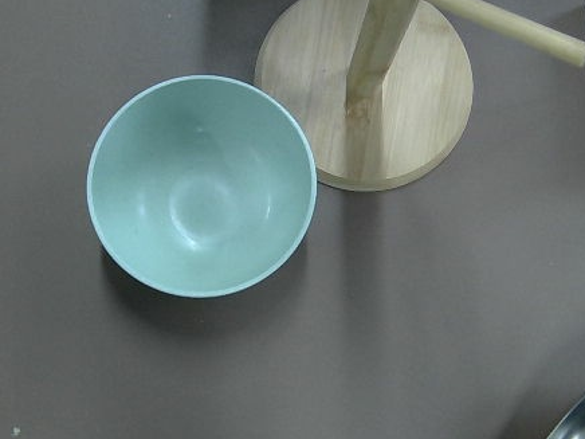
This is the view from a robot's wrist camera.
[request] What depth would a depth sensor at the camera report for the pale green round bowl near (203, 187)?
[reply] 41.5 cm.
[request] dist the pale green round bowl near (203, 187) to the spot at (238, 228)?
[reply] 3.7 cm.
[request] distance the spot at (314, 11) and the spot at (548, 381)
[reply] 29.6 cm.
